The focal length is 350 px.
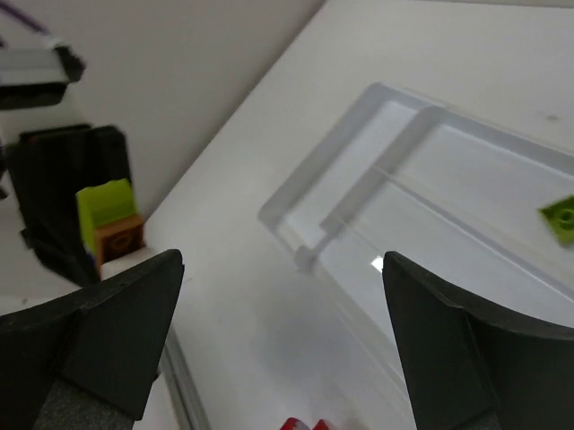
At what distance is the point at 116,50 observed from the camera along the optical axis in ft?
2.123

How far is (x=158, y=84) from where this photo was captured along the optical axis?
0.712 meters

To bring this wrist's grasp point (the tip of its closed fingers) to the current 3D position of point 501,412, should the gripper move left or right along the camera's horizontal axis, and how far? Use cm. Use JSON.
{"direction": "right", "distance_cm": 4.5}

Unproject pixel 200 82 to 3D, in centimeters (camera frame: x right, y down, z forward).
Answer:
(-20.3, -27.8, 75.2)

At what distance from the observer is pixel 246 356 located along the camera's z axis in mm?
476

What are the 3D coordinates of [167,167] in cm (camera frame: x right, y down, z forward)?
(-29.2, -10.4, 80.4)

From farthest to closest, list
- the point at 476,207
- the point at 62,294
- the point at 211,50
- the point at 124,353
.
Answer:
the point at 62,294 > the point at 211,50 > the point at 476,207 > the point at 124,353

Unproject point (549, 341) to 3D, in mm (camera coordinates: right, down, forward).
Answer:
(38, 19, 51)

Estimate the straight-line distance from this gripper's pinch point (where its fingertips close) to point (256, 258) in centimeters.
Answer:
40.7

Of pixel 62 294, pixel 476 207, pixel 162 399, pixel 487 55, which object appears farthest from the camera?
pixel 62 294

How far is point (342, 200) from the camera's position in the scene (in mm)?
450

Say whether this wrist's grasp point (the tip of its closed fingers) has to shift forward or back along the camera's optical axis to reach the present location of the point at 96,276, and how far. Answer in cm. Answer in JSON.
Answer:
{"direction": "forward", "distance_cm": 10.7}

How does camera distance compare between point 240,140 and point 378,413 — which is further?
point 240,140

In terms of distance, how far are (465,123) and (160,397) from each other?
1.869 ft

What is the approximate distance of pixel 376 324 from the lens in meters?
0.387

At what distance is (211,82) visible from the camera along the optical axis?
2.508 feet

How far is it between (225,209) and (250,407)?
0.341 meters

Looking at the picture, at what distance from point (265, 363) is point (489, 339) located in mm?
430

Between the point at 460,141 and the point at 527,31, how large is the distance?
0.174 meters

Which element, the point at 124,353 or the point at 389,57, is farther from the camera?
the point at 389,57

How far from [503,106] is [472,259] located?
0.197 metres

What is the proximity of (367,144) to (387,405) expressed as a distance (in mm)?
337

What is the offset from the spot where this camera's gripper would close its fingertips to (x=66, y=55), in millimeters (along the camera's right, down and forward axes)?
(-147, -124, 84)

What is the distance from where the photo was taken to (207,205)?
696mm

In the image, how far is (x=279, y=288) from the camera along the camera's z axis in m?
0.495

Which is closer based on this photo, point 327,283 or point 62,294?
point 327,283

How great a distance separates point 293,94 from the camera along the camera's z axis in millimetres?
695
